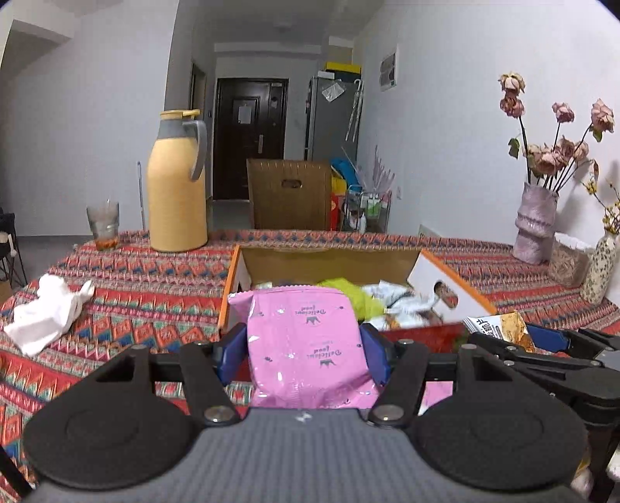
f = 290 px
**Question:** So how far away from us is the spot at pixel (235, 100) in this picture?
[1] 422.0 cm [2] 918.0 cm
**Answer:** [1]

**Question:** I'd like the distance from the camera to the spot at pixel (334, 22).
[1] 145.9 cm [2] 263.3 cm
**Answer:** [2]

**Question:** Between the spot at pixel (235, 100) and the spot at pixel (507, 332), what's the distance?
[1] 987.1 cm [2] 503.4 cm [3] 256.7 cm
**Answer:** [2]

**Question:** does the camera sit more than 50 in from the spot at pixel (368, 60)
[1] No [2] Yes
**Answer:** [2]

